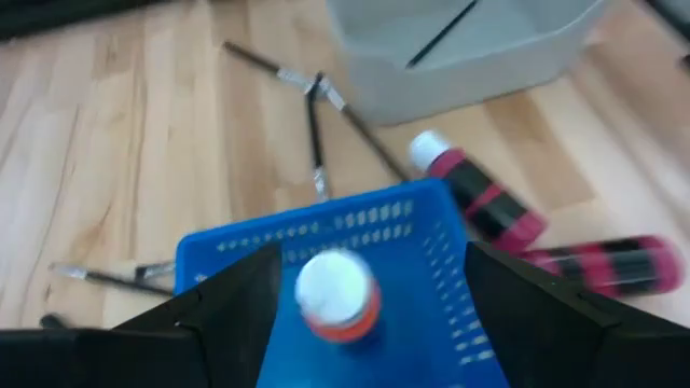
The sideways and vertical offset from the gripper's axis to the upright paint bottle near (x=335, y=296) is 14 millimetres to the left and 22 millimetres down.
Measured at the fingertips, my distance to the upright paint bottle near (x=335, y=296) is 28 millimetres.
